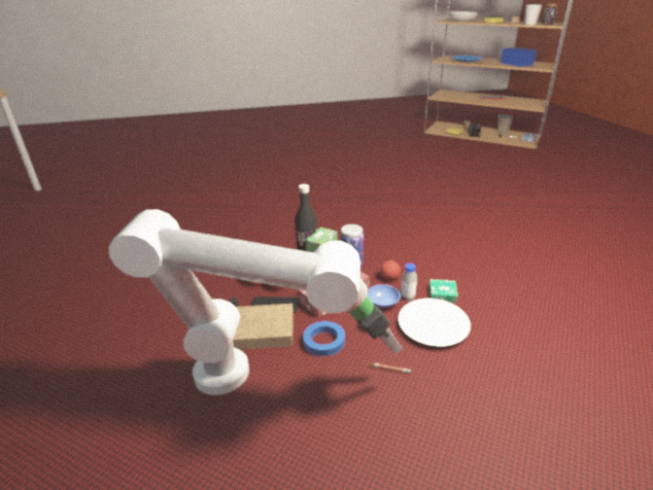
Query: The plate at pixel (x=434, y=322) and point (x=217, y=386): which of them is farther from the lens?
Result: the plate at pixel (x=434, y=322)
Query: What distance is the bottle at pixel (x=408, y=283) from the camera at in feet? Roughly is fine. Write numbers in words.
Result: four feet
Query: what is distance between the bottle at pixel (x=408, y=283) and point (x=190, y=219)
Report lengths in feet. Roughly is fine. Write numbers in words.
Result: three feet
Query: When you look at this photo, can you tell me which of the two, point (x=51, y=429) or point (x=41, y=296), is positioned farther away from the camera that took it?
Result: point (x=41, y=296)
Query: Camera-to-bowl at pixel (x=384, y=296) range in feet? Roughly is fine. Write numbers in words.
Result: five feet
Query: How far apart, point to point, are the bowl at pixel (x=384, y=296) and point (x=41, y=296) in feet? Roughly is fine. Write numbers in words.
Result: four feet
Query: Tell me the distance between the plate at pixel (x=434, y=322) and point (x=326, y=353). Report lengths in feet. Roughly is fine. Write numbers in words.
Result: one foot
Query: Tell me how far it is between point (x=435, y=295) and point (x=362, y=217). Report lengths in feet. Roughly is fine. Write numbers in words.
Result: two feet
